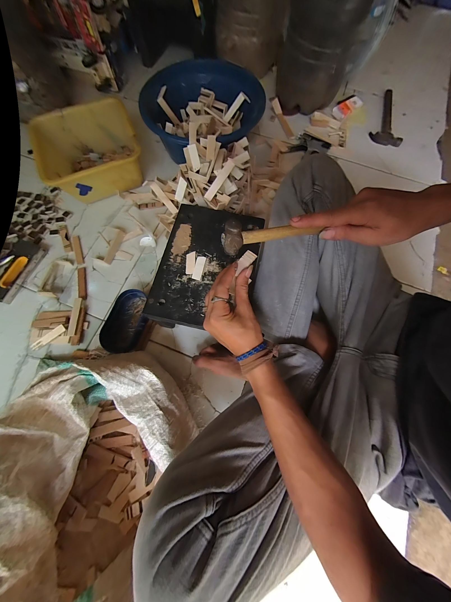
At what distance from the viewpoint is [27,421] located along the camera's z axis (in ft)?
1.163

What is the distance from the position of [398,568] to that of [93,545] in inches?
20.42

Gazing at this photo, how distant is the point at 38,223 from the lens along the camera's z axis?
61.5cm

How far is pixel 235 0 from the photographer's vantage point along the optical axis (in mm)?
628

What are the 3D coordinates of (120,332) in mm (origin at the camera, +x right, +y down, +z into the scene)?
(-262, 79, 520)

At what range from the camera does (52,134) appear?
1.976 ft

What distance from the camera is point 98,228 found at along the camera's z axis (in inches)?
24.80

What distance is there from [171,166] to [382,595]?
90.8cm

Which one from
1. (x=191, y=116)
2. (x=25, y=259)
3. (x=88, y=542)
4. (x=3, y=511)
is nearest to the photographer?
(x=3, y=511)

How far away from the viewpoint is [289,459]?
0.246 m

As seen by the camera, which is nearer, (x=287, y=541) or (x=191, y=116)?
(x=287, y=541)

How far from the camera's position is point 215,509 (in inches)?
8.76

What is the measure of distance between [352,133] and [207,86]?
20.62 inches

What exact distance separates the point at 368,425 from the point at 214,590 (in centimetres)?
28.1

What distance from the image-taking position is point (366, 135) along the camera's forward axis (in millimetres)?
740

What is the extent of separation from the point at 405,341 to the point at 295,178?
34.8 centimetres

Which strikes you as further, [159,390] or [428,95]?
[428,95]

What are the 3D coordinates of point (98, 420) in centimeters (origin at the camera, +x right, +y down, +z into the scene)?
(-27.7, 26.0, 45.6)

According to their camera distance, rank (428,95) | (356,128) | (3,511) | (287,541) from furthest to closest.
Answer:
1. (428,95)
2. (356,128)
3. (3,511)
4. (287,541)

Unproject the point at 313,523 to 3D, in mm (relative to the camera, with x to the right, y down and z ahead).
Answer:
(90, 228, 214)

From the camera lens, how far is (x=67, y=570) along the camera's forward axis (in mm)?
387

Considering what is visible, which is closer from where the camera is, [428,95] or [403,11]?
[428,95]

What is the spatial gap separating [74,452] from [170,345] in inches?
10.06
